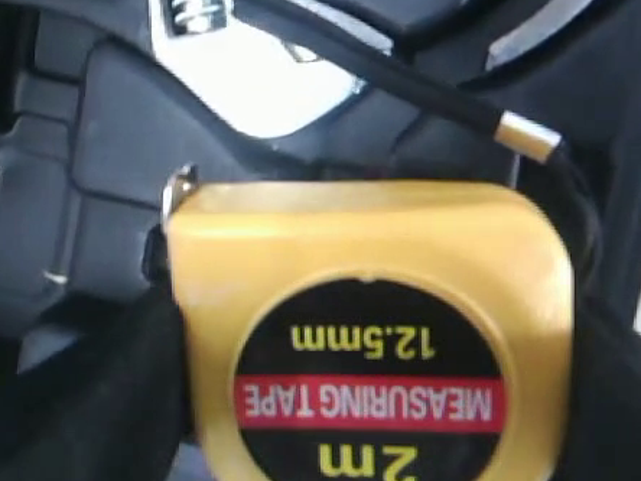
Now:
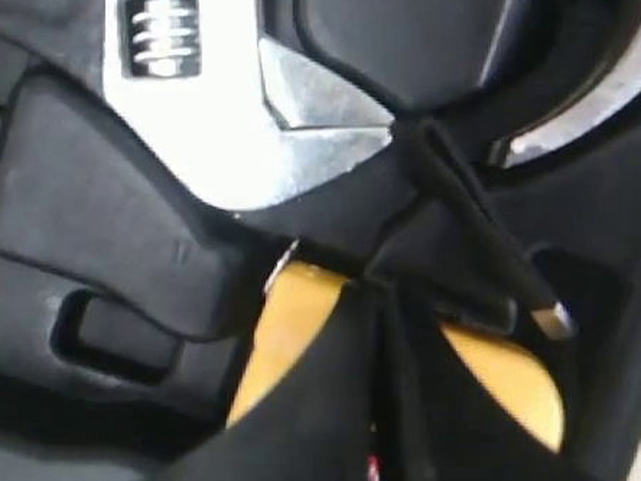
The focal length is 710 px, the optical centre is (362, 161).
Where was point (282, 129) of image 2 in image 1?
[298, 62]
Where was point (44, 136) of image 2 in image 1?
[112, 93]
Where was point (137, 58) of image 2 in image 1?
[177, 19]
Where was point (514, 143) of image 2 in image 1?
[492, 48]
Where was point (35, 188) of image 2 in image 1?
[110, 136]
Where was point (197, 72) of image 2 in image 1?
[224, 25]
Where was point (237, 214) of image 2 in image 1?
[275, 143]
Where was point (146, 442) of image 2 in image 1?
hidden
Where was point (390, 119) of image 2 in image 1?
[389, 43]
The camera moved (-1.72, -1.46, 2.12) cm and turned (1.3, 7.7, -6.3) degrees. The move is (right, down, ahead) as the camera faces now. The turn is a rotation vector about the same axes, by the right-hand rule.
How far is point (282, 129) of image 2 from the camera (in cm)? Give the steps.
Match in image 1: (298, 62)
Lens distortion: small
Corrected for the turn = (298, 62) rotated by (-1.3, -7.7, 6.3) degrees = (211, 65)
Parallax in x = 211 − 282 = -71 px
Pixels from centre = 211 − 362 = -151 px
Depth = (focal length × move right − pixels from centre × move ahead) / parallax = (710 × (-1.72) − (-151) × 2.12) / (-71) = (-1221.2 − (-320.12)) / (-71) = -901.08 / (-71) = 12.7 cm
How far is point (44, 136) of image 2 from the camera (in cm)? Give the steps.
Match in image 1: (112, 93)
Lens distortion: small
Corrected for the turn = (112, 93) rotated by (-1.3, -7.7, 6.3) degrees = (9, 72)
Parallax in y = 72 − 136 = -64 px
Pixels from centre = 72 − 161 = -89 px
Depth = (focal length × move down − pixels from centre × move ahead) / parallax = (710 × (-1.46) − (-89) × 2.12) / (-64) = (-1036.6 − (-188.68)) / (-64) = -847.92 / (-64) = 13.2 cm
